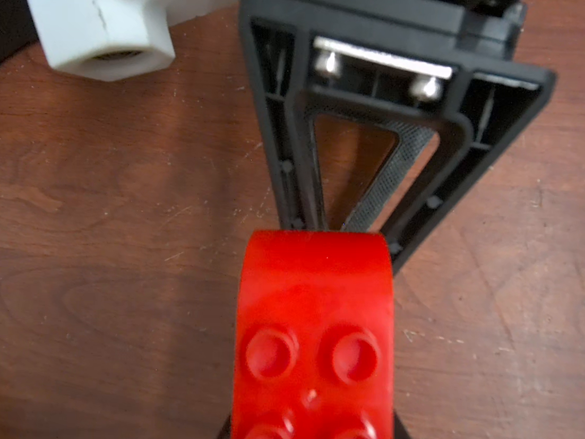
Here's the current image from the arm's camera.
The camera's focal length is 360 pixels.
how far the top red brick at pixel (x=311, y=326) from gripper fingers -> 0.039m in a straight line.
